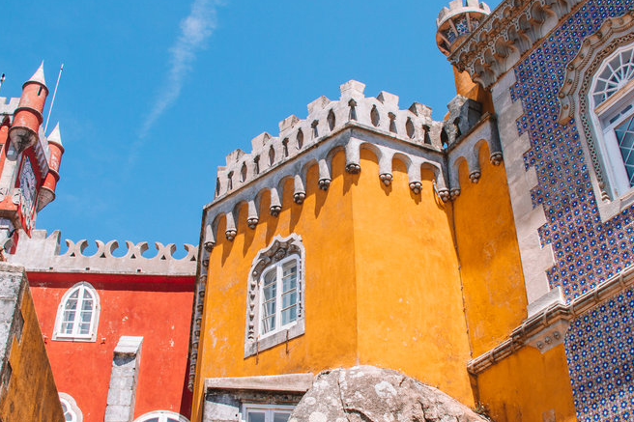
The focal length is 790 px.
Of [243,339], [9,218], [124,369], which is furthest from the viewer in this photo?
[9,218]

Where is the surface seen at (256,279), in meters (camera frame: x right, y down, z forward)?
(-1.02, 1.16, 13.34)

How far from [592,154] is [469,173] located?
8.72ft

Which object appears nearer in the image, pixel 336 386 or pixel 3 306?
pixel 3 306

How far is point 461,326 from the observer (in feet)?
38.9

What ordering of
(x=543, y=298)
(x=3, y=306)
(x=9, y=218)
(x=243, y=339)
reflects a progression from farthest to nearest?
(x=9, y=218) > (x=243, y=339) > (x=543, y=298) > (x=3, y=306)

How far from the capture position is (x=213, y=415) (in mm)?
10989

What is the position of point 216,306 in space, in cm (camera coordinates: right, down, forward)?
(-177, 168, 1377)

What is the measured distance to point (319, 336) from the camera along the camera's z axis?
11.6 metres

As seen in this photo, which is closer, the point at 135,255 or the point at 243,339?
the point at 243,339

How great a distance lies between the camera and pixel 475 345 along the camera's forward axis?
11597mm

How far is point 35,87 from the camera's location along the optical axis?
102 feet

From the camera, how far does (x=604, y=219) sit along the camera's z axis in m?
9.93

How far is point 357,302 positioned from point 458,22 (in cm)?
816

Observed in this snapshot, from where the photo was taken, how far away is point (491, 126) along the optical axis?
12.8m

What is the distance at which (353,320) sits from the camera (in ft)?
36.8

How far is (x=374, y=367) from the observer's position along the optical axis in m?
10.7

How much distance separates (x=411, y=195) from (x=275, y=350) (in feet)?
10.9

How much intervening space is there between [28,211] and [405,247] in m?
20.2

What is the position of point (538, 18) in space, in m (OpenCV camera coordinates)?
(3.39, -2.93, 12.22)

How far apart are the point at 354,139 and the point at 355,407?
473 cm

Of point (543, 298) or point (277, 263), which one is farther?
point (277, 263)

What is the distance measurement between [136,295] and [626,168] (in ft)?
42.0
